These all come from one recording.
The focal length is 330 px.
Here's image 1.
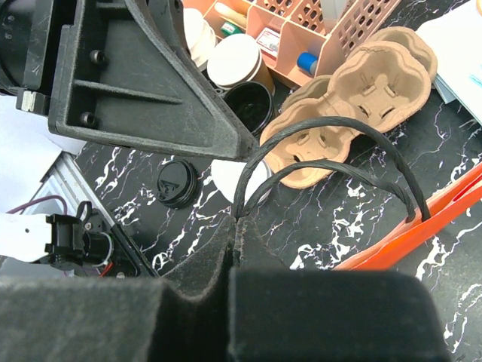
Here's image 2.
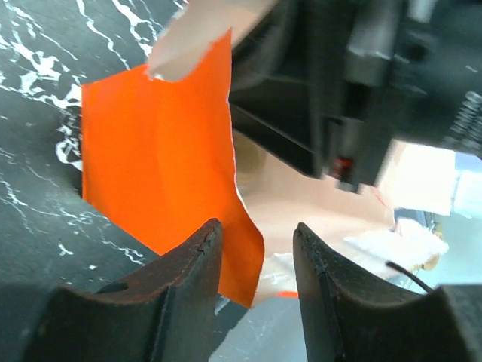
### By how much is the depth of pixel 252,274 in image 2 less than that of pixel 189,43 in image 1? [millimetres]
364

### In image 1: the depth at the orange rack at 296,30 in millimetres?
494

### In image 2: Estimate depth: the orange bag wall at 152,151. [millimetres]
187

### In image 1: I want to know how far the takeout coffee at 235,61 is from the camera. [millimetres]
495

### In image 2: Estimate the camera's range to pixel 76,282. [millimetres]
347

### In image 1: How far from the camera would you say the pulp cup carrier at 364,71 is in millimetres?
409

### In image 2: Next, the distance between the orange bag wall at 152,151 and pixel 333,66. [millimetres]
126

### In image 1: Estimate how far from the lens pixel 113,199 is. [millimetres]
690

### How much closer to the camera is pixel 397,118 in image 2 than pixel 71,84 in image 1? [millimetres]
59

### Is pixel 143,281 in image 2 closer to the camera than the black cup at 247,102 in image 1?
Yes.

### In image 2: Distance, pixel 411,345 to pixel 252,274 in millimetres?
101

